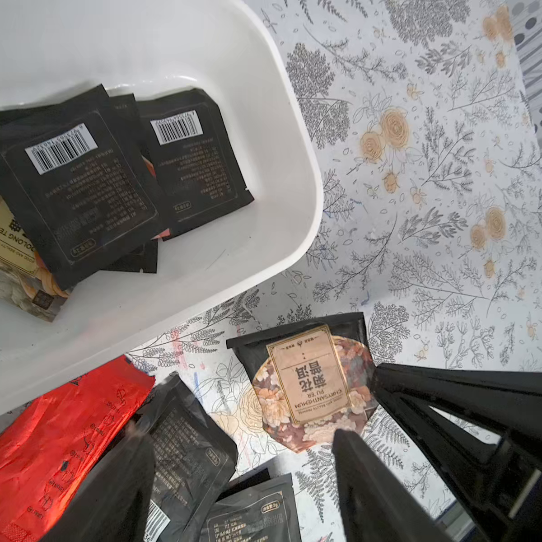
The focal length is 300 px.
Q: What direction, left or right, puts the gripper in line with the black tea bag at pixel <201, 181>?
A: left
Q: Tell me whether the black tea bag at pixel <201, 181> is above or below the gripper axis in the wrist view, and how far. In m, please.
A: 0.043 up
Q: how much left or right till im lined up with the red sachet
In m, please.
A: 0.115 to the left
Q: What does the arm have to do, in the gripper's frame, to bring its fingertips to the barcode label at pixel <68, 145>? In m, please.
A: 0.098 to the left, then 0.070 up, then 0.128 forward
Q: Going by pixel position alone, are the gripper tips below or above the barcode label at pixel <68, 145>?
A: below
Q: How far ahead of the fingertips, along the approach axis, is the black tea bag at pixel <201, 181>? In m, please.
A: 0.164
